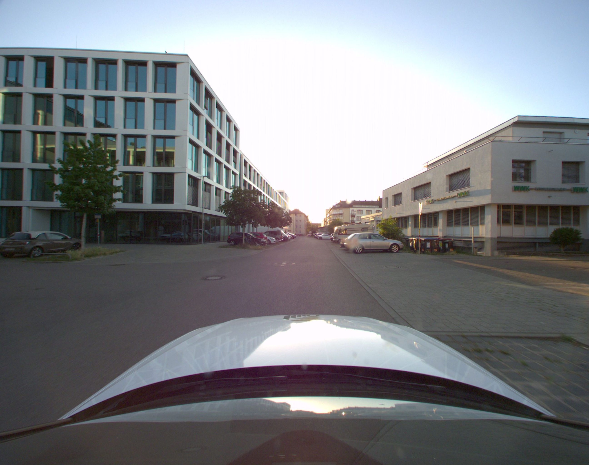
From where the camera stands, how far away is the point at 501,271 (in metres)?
8.54

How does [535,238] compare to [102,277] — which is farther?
[535,238]

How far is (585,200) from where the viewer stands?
56.7 ft

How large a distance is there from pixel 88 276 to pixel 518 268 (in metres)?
16.6

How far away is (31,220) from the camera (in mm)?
20206

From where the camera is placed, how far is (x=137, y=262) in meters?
11.7

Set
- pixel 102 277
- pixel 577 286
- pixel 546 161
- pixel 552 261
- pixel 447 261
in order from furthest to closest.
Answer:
pixel 546 161 → pixel 552 261 → pixel 447 261 → pixel 102 277 → pixel 577 286

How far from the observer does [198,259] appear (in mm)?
12918

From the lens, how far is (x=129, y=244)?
69.4ft

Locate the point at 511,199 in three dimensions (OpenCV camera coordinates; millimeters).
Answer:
(16430, -2428, 17043)

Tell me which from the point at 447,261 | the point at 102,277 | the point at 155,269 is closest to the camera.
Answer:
the point at 102,277

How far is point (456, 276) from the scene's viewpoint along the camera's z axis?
24.8 ft

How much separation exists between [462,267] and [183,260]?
13705 millimetres

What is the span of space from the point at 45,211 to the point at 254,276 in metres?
27.0

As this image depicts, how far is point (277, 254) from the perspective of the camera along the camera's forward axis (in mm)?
15264

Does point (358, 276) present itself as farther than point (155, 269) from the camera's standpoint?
No

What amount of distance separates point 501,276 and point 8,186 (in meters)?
37.1

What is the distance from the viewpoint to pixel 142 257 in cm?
1340

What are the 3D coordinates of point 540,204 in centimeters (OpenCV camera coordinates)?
(1958, -213, 1786)

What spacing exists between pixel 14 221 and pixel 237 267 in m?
26.0

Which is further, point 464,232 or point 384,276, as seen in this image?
point 464,232

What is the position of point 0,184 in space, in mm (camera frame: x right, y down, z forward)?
(-27236, -4169, 20141)

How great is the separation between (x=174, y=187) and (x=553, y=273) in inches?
985
